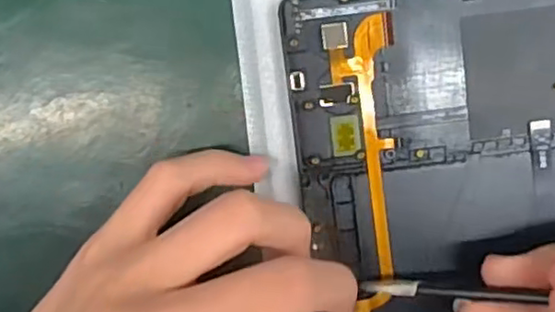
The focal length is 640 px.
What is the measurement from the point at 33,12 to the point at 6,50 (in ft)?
0.058

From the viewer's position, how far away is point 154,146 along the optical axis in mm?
243

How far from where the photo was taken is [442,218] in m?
0.243

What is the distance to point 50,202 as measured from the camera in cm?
24.9

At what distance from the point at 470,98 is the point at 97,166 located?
0.471 feet

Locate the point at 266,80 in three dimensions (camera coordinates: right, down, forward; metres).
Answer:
(-0.004, -0.028, 0.238)

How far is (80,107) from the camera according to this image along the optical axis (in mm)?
244

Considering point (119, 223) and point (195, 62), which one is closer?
point (119, 223)

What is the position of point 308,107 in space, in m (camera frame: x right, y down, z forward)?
(0.012, -0.018, 0.236)

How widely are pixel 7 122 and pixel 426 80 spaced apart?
16.0 cm

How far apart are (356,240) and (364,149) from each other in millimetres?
35

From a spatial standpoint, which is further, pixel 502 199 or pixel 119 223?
pixel 502 199

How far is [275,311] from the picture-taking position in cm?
19.3

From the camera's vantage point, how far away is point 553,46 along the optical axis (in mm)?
232

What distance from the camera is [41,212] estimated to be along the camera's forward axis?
0.250 m

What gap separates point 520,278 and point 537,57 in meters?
0.081

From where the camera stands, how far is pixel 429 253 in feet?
0.800

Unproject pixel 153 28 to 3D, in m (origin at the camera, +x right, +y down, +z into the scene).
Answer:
(-0.047, -0.048, 0.240)

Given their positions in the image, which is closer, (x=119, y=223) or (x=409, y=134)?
(x=119, y=223)

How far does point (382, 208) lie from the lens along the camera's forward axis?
242 mm

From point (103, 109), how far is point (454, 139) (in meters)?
0.133
